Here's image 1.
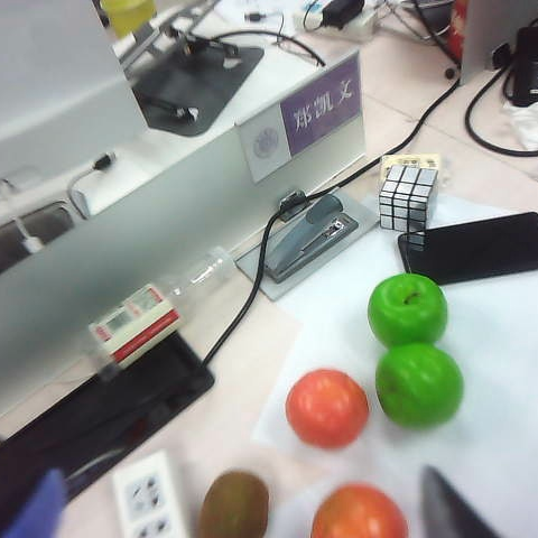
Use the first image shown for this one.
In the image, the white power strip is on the left.
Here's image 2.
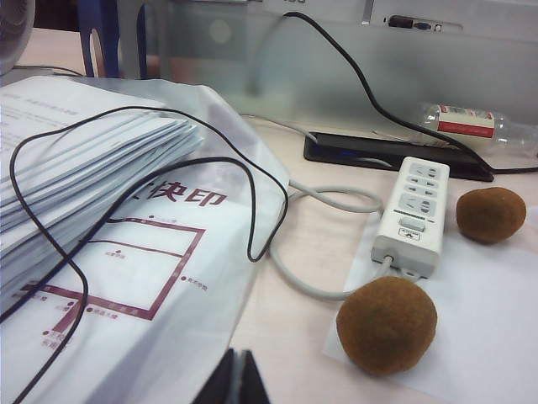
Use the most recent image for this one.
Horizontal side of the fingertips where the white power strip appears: right
